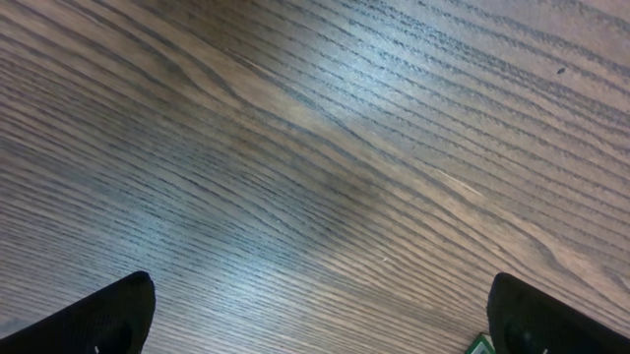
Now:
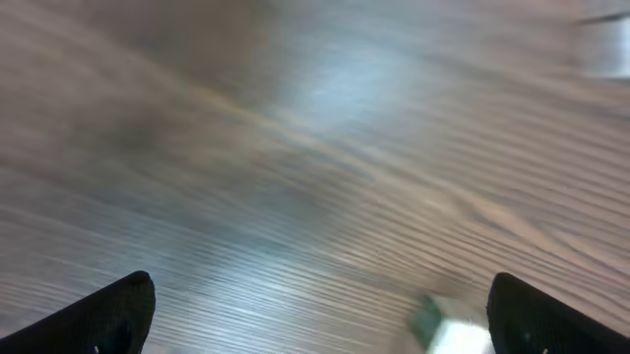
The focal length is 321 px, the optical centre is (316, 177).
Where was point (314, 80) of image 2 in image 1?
[407, 96]
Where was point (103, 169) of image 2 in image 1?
[150, 176]
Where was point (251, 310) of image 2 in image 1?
[292, 336]
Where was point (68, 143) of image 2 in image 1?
[112, 142]
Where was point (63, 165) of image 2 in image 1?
[104, 167]
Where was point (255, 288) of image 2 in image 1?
[300, 315]
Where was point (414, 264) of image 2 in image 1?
[473, 305]
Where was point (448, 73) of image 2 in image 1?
[560, 103]
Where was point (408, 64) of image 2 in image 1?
[517, 88]
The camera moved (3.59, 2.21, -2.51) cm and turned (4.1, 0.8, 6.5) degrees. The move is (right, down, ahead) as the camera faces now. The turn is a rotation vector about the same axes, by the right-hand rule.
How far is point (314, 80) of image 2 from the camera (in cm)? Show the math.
Same point in image 1: (407, 96)
Lens distortion: small
Without the rotation = (407, 96) rotated by (-4.1, -0.8, -6.5) degrees = (392, 111)
Parallax in x = 392 − 314 = 78 px
Pixels from centre = 392 − 316 = 76 px
Depth = (focal length × move right − pixels from centre × move ahead) / parallax = (321 × 3.59 − 76 × (-2.51)) / 78 = (1152.39 − (-190.76)) / 78 = 1343.15 / 78 = 17.2 cm
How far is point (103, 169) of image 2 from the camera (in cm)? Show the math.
Same point in image 1: (150, 176)
Lens distortion: small
Without the rotation = (150, 176) rotated by (-4.1, -0.8, -6.5) degrees = (146, 218)
Parallax in y = 218 − 169 = 49 px
Pixels from centre = 218 − 177 = 41 px
Depth = (focal length × move down − pixels from centre × move ahead) / parallax = (321 × 2.21 − 41 × (-2.51)) / 49 = (709.41 − (-102.91)) / 49 = 812.32 / 49 = 16.6 cm
